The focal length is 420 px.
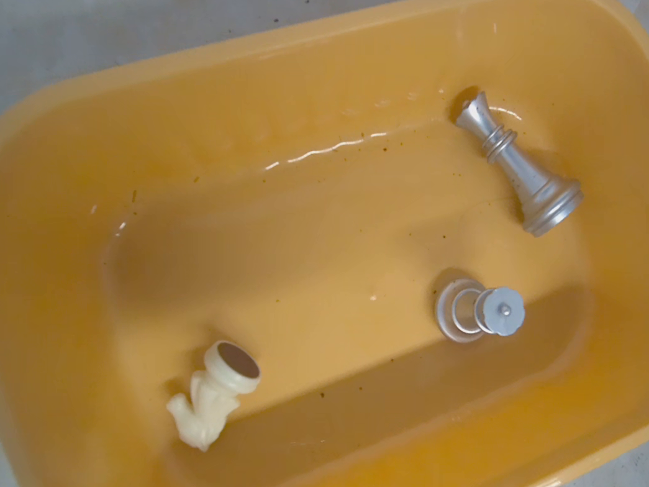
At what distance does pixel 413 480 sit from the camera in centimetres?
15.7

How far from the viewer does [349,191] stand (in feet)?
0.648

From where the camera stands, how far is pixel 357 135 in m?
0.199

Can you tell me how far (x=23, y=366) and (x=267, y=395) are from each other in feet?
0.284

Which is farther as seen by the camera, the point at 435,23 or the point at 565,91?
the point at 565,91

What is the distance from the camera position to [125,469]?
157 millimetres

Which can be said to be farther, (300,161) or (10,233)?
(300,161)

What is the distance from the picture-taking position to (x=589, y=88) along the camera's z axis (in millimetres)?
170

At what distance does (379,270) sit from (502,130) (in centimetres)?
8.3

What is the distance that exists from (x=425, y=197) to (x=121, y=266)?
0.448 feet

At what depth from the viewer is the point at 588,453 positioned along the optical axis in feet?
0.436

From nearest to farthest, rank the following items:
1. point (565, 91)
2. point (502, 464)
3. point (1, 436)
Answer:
point (1, 436) < point (502, 464) < point (565, 91)

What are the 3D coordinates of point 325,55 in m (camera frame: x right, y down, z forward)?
(0.002, -0.057, 0.148)

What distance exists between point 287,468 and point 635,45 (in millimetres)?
210

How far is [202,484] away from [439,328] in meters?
0.125

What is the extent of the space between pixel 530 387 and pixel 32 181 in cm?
21.2

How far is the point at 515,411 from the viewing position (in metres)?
0.179

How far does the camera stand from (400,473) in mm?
164

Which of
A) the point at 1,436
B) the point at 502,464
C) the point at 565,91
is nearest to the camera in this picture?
the point at 1,436

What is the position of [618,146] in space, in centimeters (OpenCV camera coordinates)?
(12.4, -3.8, 16.8)

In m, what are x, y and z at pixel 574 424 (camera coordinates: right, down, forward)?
(0.103, 0.069, 0.153)

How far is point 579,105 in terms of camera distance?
178mm

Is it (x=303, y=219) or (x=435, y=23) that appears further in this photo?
(x=303, y=219)
